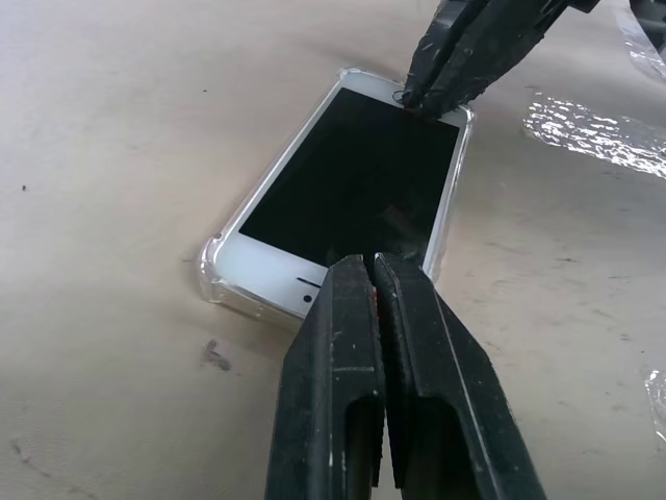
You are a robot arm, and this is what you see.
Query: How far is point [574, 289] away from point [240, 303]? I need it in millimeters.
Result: It comes to 99 mm.
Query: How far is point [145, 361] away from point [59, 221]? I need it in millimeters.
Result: It comes to 49 mm.
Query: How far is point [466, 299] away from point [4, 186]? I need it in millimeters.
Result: It comes to 132 mm.
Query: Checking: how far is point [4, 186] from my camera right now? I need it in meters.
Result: Point [4, 186] sits about 0.111 m away.
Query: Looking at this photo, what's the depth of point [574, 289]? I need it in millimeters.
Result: The camera is 123 mm from point [574, 289].
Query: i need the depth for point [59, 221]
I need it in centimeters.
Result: I'd estimate 10.8 cm.
